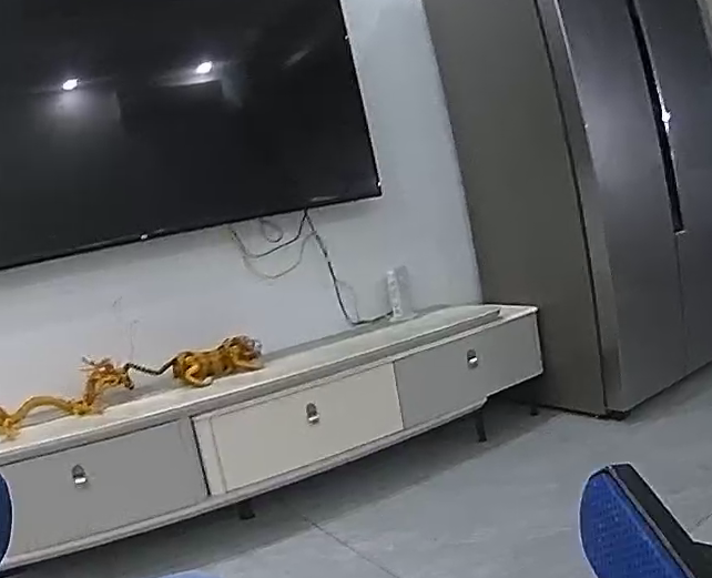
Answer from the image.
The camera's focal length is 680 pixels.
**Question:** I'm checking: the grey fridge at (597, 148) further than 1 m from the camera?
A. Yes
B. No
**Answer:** A

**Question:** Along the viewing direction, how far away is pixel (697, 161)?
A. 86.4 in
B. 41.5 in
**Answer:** A

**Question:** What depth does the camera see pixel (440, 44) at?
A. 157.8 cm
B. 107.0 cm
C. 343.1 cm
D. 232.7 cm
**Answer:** D

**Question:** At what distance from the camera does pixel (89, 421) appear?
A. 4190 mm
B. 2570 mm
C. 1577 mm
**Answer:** C

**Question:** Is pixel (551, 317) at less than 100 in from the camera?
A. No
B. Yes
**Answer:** B

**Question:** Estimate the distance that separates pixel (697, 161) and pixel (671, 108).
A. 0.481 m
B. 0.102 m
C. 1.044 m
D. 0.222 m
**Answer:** D

